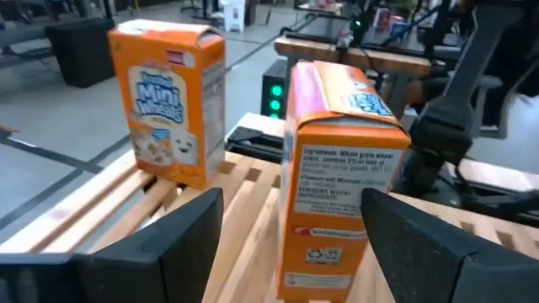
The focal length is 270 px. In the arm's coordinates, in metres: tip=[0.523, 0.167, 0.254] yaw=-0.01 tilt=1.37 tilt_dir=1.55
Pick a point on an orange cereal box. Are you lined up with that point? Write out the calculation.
Orange cereal box: pixel (167, 54)
Going straight down, the gripper lands at: (296, 201)
Gap right in the picture ~ -0.081 m
Gap up in the picture ~ 0.108 m
Picture right, in the arm's axes = (cos(yaw), sin(yaw)) = (cos(-0.01), sin(-0.01)) = (1.000, -0.010)
Picture up, in the arm's axes = (-sin(yaw), cos(yaw)) = (0.010, 1.000)
Move = gap right * picture right + gap up * picture up = -0.081 * (1.000, -0.010) + 0.108 * (0.010, 1.000) = (-0.080, 0.109) m
Target = tip + move = (0.523, 0.167) + (-0.080, 0.109) = (0.443, 0.276) m
Distance to move = sqrt((-0.080)**2 + 0.109**2) = 0.135 m
Lined up (within 0.02 m)? 0.135 >= 0.02, so no
